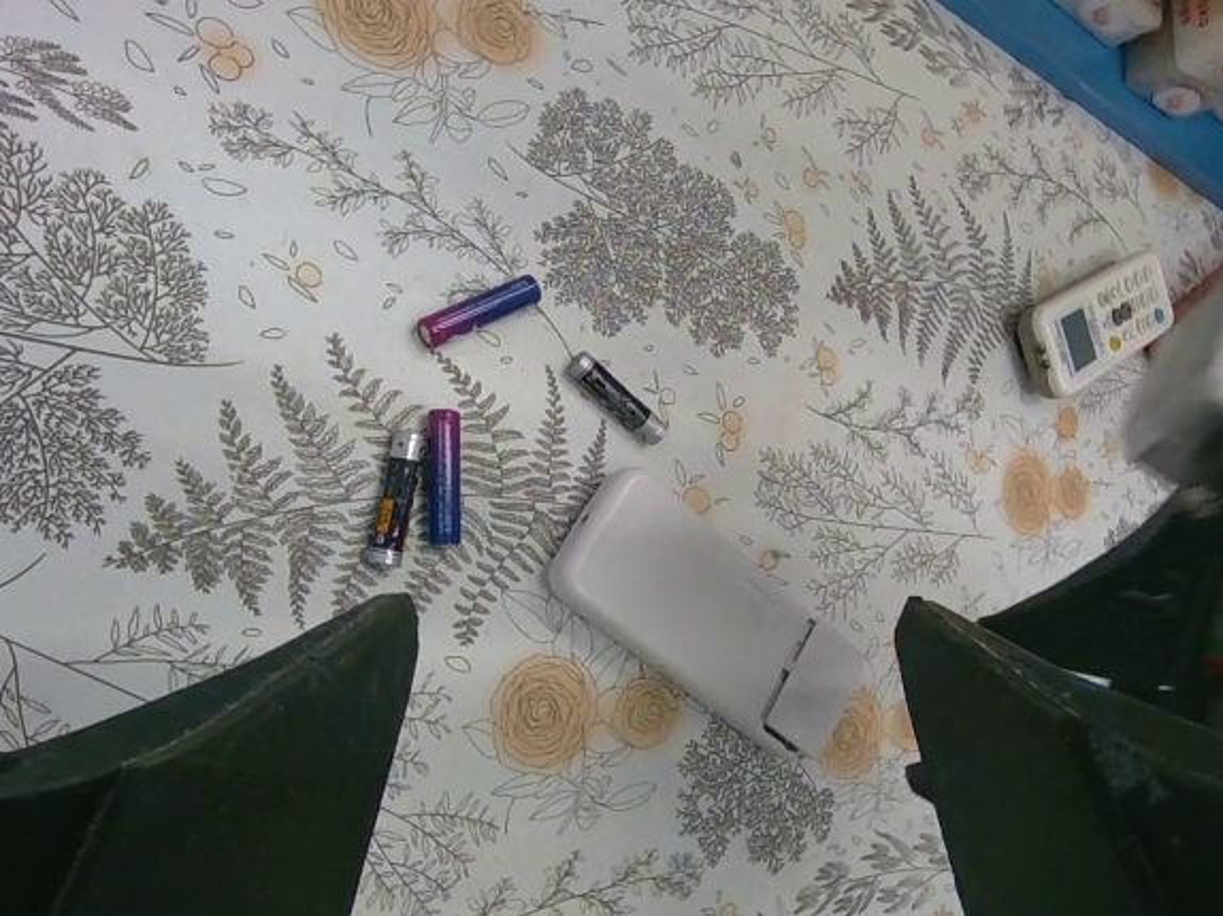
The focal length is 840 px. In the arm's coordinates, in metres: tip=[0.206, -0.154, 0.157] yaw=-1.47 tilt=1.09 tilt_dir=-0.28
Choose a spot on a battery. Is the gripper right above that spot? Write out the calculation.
Battery: at (405, 448)
Going straight down, the gripper lands at: (407, 606)
Gap right in the image ≈ -0.005 m
Gap up in the image ≈ 0.049 m
Image right, in the arm's axes = (cos(yaw), sin(yaw)) = (cos(-1.47), sin(-1.47)) = (0.101, -0.995)
Image up, in the arm's axes = (-sin(yaw), cos(yaw)) = (0.995, 0.101)
Move = gap right × image right + gap up × image up = -0.005 × (0.101, -0.995) + 0.049 × (0.995, 0.101) = (0.048, 0.010) m
Goal = tip + move = (0.206, -0.154) + (0.048, 0.010) = (0.254, -0.144) m
Distance to move = √(0.048² + 0.010²) = 0.049 m
Lined up (within 0.02 m)? 0.049 ≥ 0.02, so no
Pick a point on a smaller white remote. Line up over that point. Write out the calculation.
Smaller white remote: at (1104, 318)
Going straight down, the gripper lands at: (407, 606)
Gap right in the image ≈ 0.358 m
Gap up in the image ≈ 0.152 m
Image right, in the arm's axes = (cos(yaw), sin(yaw)) = (cos(-1.47), sin(-1.47)) = (0.101, -0.995)
Image up, in the arm's axes = (-sin(yaw), cos(yaw)) = (0.995, 0.101)
Move = gap right × image right + gap up × image up = 0.358 × (0.101, -0.995) + 0.152 × (0.995, 0.101) = (0.187, -0.341) m
Goal = tip + move = (0.206, -0.154) + (0.187, -0.341) = (0.393, -0.495) m
Distance to move = √(0.187² + (-0.341)²) = 0.389 m
Lined up before moving (within 0.02 m)? 0.389 ≥ 0.02, so no
